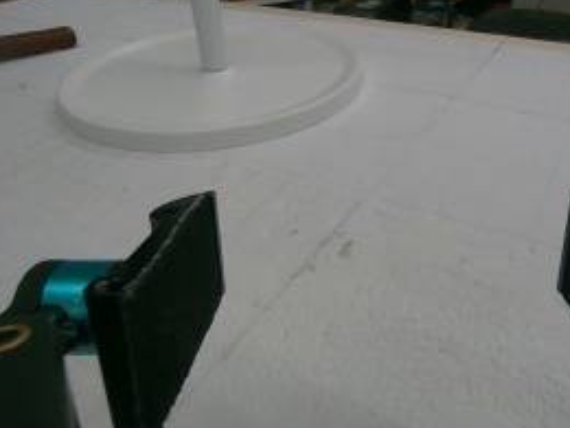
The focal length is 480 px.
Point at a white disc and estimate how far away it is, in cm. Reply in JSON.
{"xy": [143, 104], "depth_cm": 29.3}
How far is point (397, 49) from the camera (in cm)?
39.8
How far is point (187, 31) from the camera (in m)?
0.41
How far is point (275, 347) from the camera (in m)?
0.16
